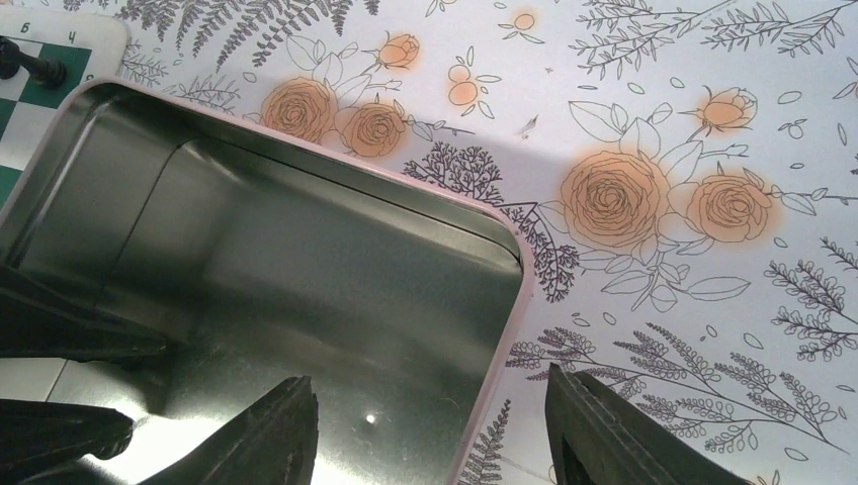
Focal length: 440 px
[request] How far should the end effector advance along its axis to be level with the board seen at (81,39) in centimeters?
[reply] About 19.1 cm
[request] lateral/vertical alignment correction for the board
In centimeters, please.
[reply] 20.4 cm to the left, then 7.3 cm up
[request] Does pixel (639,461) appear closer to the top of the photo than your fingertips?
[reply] No
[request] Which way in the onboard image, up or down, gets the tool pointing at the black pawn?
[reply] Up
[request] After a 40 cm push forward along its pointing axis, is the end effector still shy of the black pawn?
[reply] No
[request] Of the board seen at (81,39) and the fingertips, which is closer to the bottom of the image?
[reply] The fingertips
